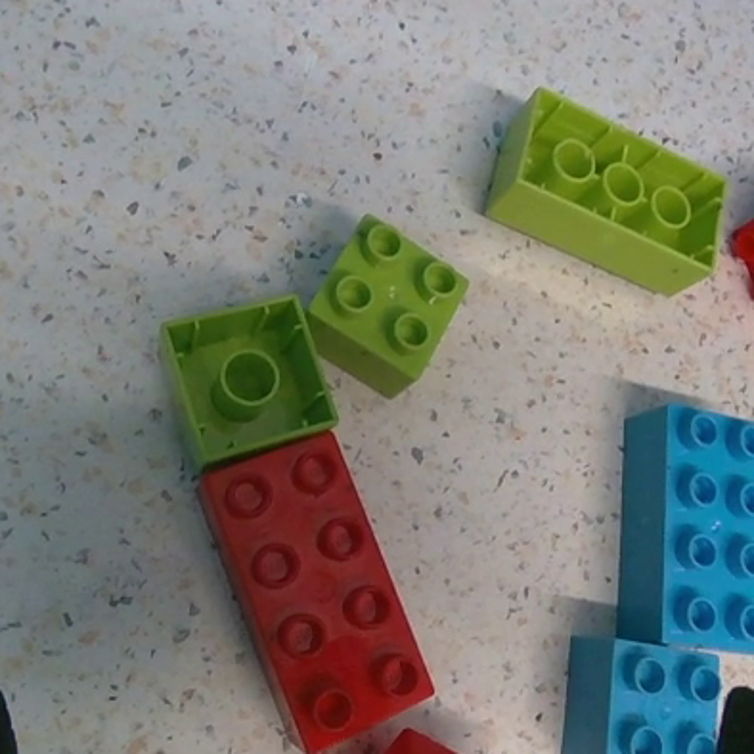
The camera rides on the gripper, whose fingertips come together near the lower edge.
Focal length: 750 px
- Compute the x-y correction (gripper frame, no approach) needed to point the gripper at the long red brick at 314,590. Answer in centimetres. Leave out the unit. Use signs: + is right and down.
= [-1.1, 2.6]
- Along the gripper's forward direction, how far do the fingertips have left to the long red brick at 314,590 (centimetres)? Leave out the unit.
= 6.4
